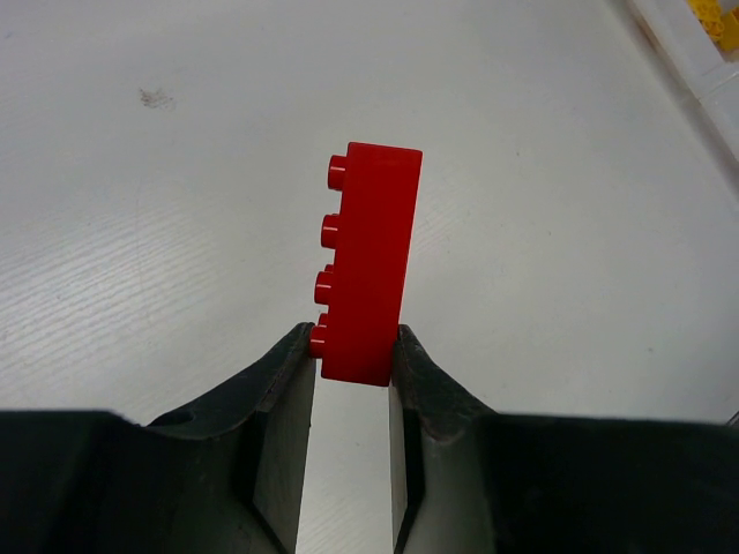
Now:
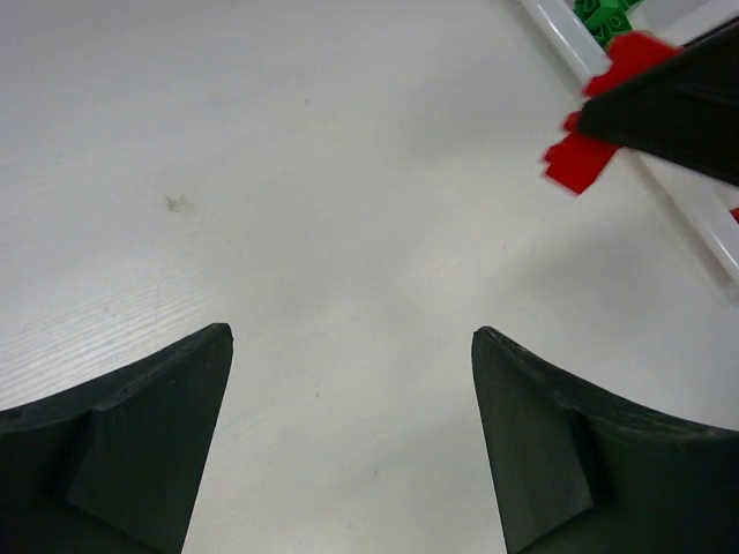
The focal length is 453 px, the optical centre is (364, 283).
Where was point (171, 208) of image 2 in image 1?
[147, 103]
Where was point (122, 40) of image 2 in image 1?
out of view
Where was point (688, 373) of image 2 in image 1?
[702, 289]
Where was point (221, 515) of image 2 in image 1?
hidden
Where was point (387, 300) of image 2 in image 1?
hidden
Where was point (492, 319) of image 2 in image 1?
[504, 231]
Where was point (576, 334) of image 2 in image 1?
[591, 248]
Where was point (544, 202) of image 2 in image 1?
[560, 106]
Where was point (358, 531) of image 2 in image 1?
[365, 449]
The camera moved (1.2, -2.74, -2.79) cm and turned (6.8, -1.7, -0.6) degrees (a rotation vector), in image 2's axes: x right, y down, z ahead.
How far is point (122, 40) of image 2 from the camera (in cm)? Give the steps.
Same point in image 1: out of view, so can't triangulate
Estimated depth ≈ 35.6 cm
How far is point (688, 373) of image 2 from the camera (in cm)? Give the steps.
Same point in image 1: (702, 289)
Lens distortion: small
Corrected for the turn = (702, 289) rotated by (-6.8, 1.7, 0.6) degrees = (726, 348)
Shift in x = 726 − 688 = 38 px
Pixels from centre = 726 − 364 = 362 px
Depth = (focal length × move right − pixels from centre × move ahead) / shift = (453 × 1.2 − 362 × (-2.79)) / 38 = (543.6 − (-1009.98)) / 38 = 1553.58 / 38 = 40.9 cm
